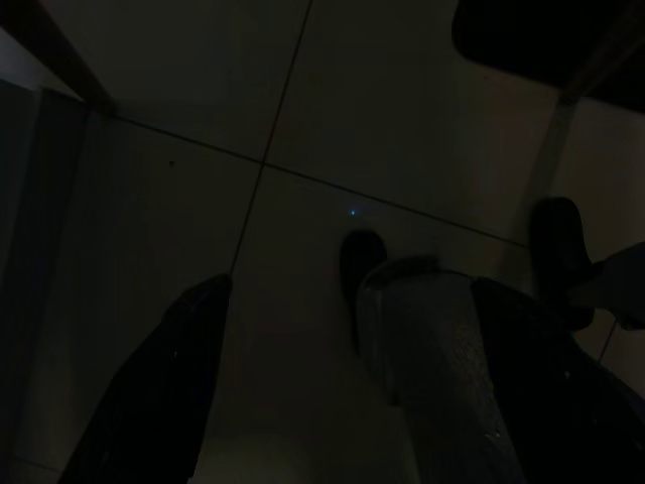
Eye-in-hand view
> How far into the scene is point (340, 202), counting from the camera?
0.599 m
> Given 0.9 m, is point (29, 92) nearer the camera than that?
yes
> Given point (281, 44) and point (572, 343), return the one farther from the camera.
point (281, 44)
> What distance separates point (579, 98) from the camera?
0.568 m
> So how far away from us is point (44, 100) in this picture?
0.501 m
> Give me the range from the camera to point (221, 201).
0.598 m
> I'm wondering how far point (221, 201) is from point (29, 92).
0.267 m
